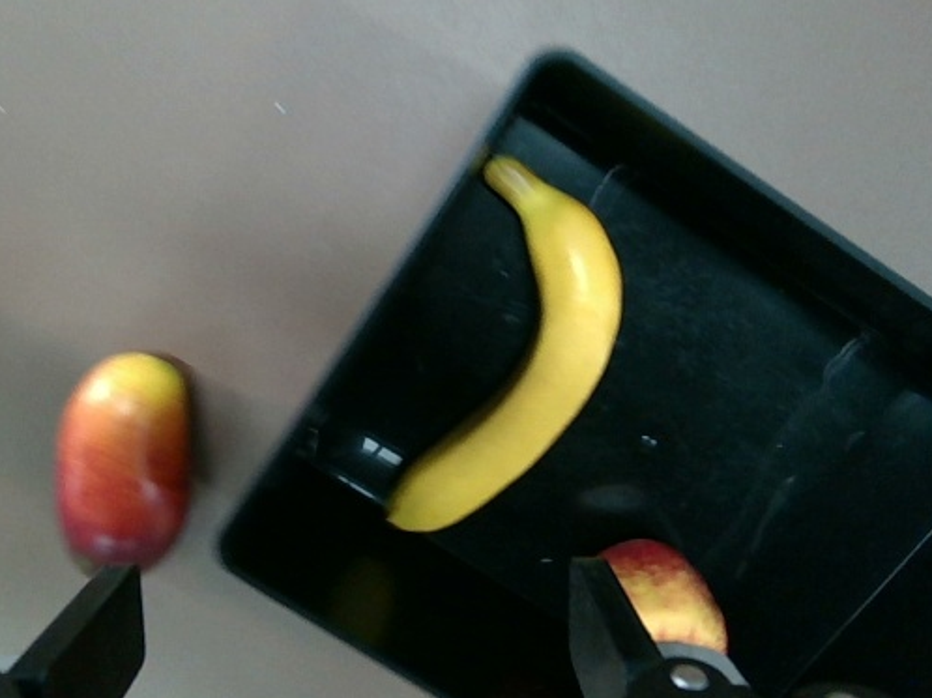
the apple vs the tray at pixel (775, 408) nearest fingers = apple
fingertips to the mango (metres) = 0.221
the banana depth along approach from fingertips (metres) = 0.174
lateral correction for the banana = right
